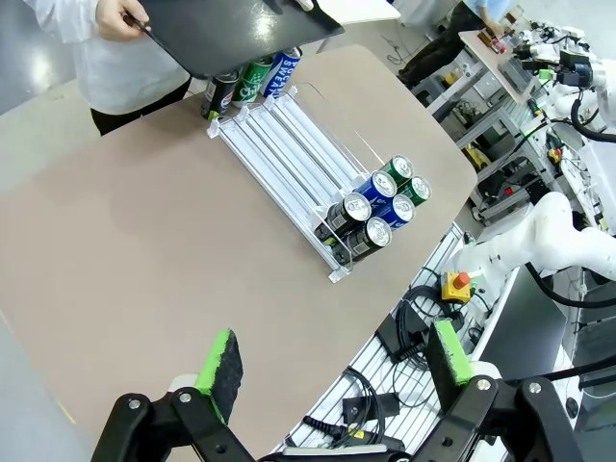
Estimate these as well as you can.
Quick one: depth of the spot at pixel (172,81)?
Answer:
Approx. 692 mm.
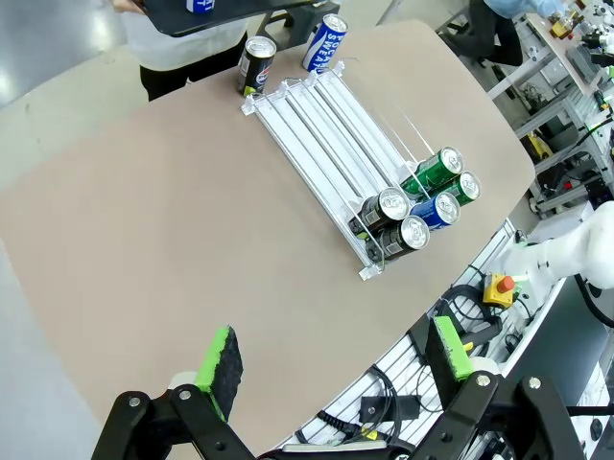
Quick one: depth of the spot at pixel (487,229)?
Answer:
Approx. 727 mm.
